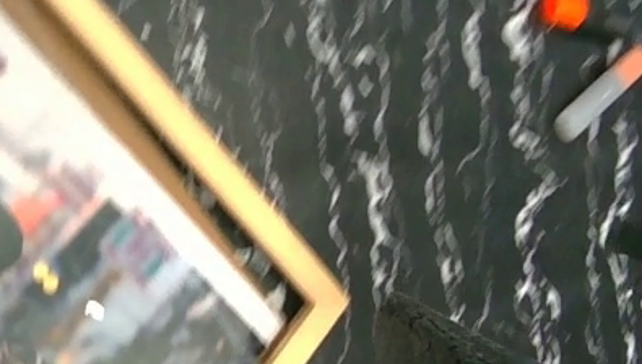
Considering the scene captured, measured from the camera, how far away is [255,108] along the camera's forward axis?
17.65 inches

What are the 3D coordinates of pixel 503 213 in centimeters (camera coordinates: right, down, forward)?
(13.8, 2.6, 58.8)

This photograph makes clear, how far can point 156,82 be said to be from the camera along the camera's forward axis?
0.380 meters

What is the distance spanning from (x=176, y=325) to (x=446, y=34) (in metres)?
0.301

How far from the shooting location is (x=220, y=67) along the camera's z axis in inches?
17.05

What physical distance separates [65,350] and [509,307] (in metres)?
0.364

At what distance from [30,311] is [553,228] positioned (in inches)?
17.30

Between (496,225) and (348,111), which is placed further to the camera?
(496,225)

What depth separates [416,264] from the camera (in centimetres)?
53.0

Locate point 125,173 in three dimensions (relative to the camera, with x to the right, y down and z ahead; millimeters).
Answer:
(-111, -5, 388)

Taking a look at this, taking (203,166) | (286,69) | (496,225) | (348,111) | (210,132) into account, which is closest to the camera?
(203,166)

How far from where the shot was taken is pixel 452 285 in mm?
552

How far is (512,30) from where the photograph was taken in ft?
1.973

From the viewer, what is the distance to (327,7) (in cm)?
48.7

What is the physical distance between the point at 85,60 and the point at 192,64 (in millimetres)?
69

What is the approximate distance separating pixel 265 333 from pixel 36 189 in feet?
0.559

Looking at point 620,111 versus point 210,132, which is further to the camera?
point 620,111

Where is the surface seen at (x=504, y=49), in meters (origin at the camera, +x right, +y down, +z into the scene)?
(0.139, -0.103, 0.594)

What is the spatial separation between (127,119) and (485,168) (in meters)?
0.299

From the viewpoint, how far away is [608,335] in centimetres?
67.0

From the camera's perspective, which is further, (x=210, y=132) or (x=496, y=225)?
(x=496, y=225)

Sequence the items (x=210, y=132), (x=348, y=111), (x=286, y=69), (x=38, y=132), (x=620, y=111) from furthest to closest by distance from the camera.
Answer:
1. (x=620, y=111)
2. (x=348, y=111)
3. (x=286, y=69)
4. (x=210, y=132)
5. (x=38, y=132)

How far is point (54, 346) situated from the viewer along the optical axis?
1.172ft
